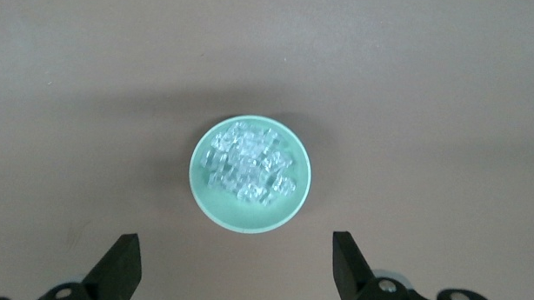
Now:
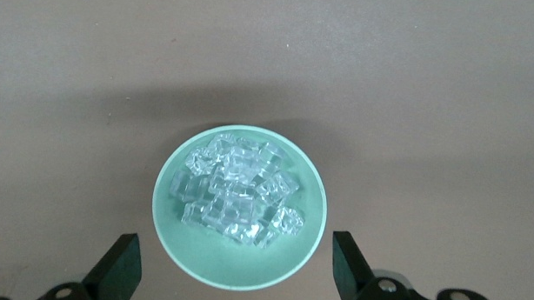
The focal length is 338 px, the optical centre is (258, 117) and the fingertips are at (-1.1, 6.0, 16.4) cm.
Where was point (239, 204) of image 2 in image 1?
[249, 172]
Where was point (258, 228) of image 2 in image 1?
[262, 190]
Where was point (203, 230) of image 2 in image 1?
[223, 192]
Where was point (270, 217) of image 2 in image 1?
[271, 183]
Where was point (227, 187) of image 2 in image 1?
[240, 160]
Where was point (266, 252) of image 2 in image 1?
[268, 208]
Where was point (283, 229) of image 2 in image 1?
[280, 191]
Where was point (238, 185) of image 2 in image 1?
[248, 159]
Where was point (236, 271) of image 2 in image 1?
[247, 220]
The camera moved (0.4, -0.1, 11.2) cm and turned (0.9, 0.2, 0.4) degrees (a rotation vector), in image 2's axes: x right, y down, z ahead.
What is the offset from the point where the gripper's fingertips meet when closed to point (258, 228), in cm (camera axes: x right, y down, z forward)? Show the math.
In image 1: (262, 190)
Lens distortion: small
Corrected for the turn = (262, 190) rotated by (-0.9, -0.2, -0.4) degrees = (261, 196)
Disparity in y = 196 - 228 = -32 px
Pixels from centre = 196 - 117 = 79 px
Depth = (focal length * move down - pixels from centre * move ahead) / disparity = (338 * (-0.1) - 79 * 11.2) / (-32) = (-33.8 - 884.8) / (-32) = -918.6 / (-32) = 28.7 cm
Right of the camera = (x - centre x) * depth / focal length = (258 - 258) * 28.7 / 338 = 0.0 cm
Down from the camera = (y - centre y) * depth / focal length = (228 - 117) * 28.7 / 338 = 9.4 cm
Offset = (right, down, depth) - fingertips = (0.0, 9.4, 28.7) - (-1.1, 6.0, 16.4) = (1.1, 3.4, 12.3) cm
If I closed now, would that point be between the fingertips? no
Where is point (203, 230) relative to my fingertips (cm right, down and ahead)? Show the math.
In image 1: (223, 192)
Lens distortion: small
Corrected for the turn = (223, 192) rotated by (-0.9, -0.2, -0.4) degrees = (222, 198)
Disparity in y = 198 - 230 = -32 px
Pixels from centre = 198 - 117 = 81 px
Depth = (focal length * move down - pixels from centre * move ahead) / disparity = (338 * (-0.1) - 81 * 11.2) / (-32) = (-33.8 - 907.2) / (-32) = -941 / (-32) = 29.4 cm
Right of the camera ~ -4.9 cm
Down from the camera ~ 10.0 cm
Offset = (right, down, depth) - fingertips = (-4.9, 10.0, 29.4) - (-1.1, 6.0, 16.4) = (-3.8, 4.0, 13.0) cm
If I closed now, would that point be between the fingertips? no
